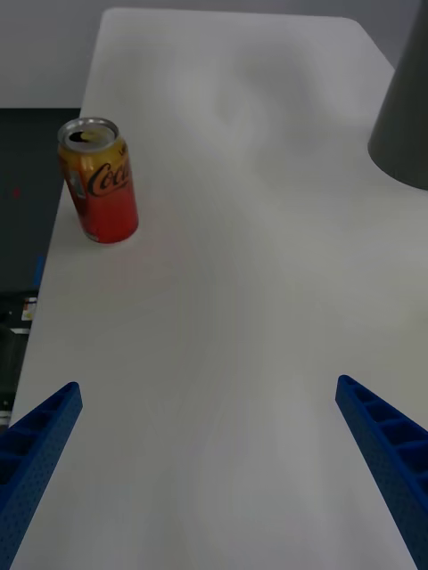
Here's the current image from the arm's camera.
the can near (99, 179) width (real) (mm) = 61
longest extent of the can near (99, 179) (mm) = 125
